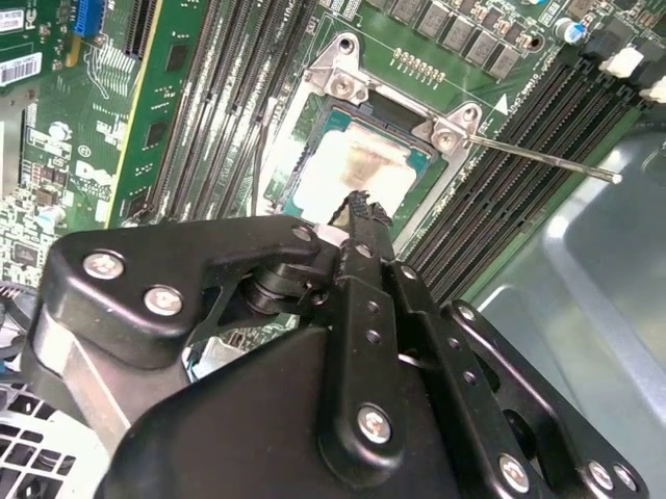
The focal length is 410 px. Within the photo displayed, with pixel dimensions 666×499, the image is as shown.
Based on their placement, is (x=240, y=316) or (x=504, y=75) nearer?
(x=240, y=316)

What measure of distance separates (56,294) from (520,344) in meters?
0.177

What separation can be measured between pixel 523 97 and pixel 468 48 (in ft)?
0.101

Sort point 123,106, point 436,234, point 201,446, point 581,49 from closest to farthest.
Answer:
point 201,446, point 581,49, point 123,106, point 436,234

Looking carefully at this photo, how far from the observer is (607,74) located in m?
0.150

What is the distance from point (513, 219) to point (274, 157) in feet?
0.370

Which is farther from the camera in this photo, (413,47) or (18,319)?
(18,319)

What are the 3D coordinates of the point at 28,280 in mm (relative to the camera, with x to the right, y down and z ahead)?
(-163, 18, 220)

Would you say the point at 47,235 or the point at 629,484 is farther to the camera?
the point at 47,235

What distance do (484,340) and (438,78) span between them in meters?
0.101

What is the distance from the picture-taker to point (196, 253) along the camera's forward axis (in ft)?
0.277

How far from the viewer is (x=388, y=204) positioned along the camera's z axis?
0.181 metres

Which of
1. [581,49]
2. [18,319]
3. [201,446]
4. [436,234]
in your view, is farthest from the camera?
[18,319]

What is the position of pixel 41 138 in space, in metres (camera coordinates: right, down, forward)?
(-0.124, -0.047, 0.174)

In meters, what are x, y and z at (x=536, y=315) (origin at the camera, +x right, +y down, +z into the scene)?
(0.090, 0.030, 0.180)

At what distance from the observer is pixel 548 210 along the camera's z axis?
0.190 meters

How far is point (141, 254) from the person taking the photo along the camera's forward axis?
0.249 ft

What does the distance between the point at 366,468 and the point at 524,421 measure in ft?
0.199

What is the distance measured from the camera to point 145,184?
169 millimetres

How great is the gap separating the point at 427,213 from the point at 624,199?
0.079 m

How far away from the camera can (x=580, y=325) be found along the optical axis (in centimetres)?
15.8

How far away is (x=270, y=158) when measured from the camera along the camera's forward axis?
17.6 cm

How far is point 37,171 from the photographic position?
182mm
